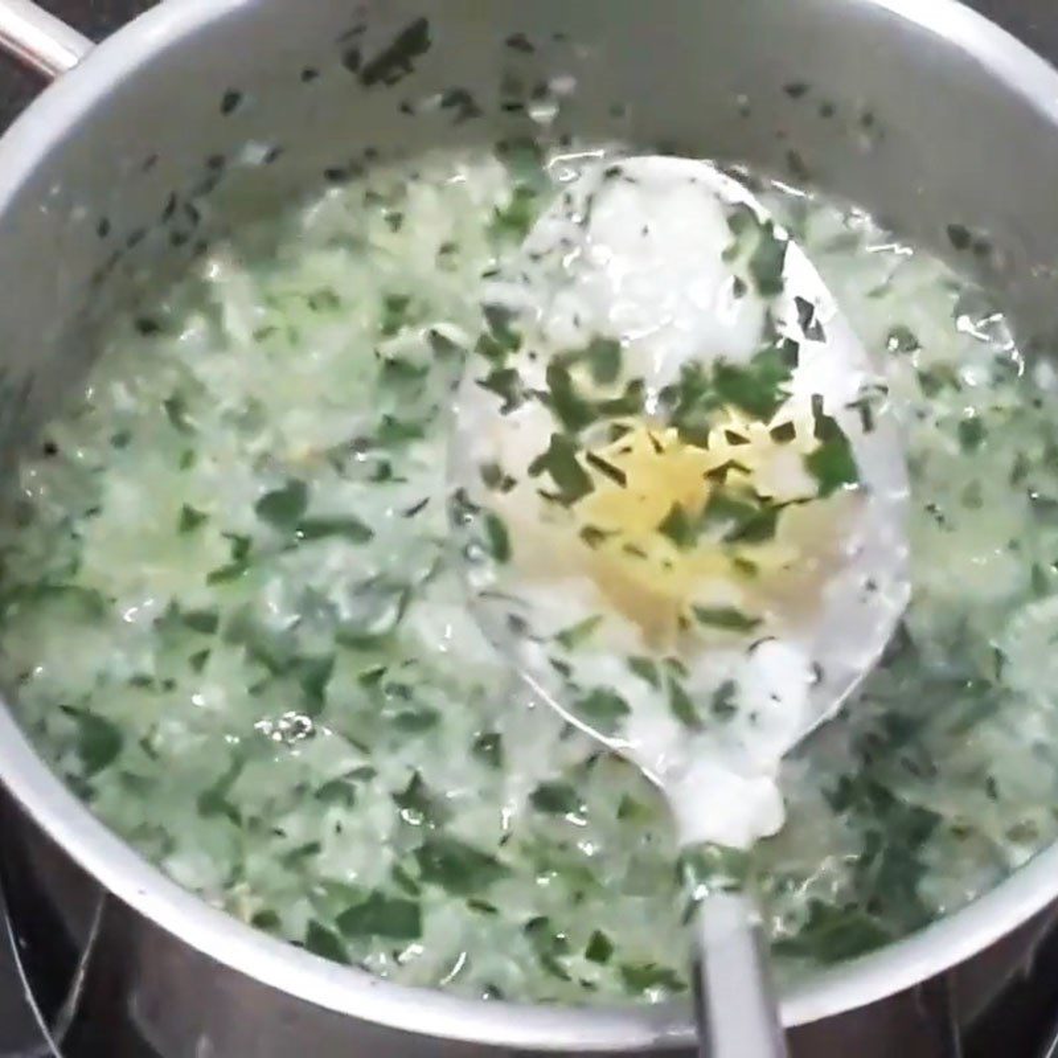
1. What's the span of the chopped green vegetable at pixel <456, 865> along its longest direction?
1.3 cm
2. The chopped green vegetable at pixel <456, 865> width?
0.7 cm
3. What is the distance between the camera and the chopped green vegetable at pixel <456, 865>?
37.9 cm
